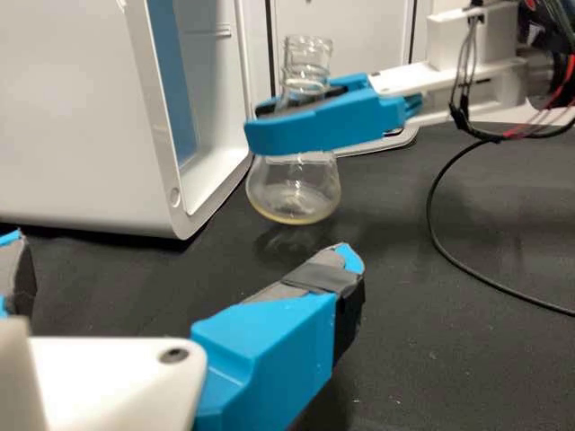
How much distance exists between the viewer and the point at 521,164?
551mm

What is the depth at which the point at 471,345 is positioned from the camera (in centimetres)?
27.7

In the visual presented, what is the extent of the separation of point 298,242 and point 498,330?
0.627 feet

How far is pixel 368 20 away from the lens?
1.839 feet

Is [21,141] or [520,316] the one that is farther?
[21,141]

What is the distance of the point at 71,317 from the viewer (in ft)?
1.076

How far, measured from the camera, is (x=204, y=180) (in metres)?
0.507

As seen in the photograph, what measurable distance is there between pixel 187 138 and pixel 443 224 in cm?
36.4

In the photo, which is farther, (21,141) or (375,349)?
(21,141)

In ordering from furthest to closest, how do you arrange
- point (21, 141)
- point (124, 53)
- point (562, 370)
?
point (21, 141) > point (124, 53) > point (562, 370)

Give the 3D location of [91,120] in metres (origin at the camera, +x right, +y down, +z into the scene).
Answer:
(-0.165, -0.082, 0.345)

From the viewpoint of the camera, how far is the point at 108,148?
0.354m

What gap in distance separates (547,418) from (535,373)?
1.30 inches

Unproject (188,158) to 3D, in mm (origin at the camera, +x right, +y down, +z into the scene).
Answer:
(-140, -84, 576)

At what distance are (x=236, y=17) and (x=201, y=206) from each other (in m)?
0.258

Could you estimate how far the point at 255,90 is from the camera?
56.3 cm

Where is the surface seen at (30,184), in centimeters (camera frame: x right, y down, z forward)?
(-24.8, -3.1, 39.5)

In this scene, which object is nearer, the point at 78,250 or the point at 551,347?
the point at 551,347

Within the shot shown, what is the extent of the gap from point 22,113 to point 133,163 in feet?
0.347

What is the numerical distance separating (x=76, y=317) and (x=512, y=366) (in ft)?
1.050

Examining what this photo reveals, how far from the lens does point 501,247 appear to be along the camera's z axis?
37.9 centimetres

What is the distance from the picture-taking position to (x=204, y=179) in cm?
51.1

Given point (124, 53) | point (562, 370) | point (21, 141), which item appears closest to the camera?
point (562, 370)
